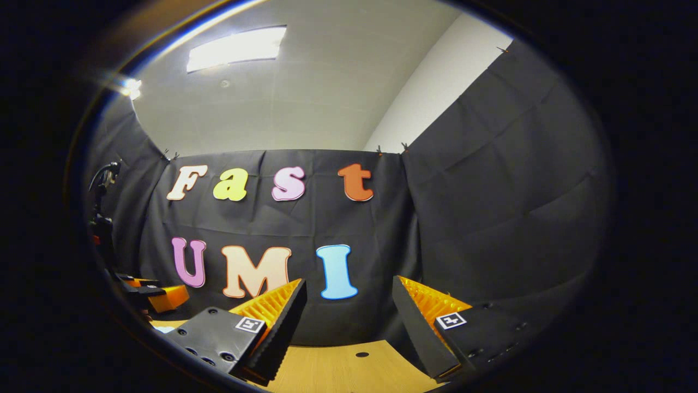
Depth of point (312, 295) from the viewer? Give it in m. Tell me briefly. 0.66 m or so.
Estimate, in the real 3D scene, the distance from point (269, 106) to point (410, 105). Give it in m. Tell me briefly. Around 1.68 m.
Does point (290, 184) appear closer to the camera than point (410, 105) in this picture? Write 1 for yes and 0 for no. 1
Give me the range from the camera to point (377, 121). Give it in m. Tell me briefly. It's about 2.20 m away.
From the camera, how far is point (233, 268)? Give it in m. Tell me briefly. Somewhere near 0.63 m.
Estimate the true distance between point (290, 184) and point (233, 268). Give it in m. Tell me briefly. Around 0.60 m, point to point.
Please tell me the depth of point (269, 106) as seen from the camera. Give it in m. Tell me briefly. It's about 1.75 m away.
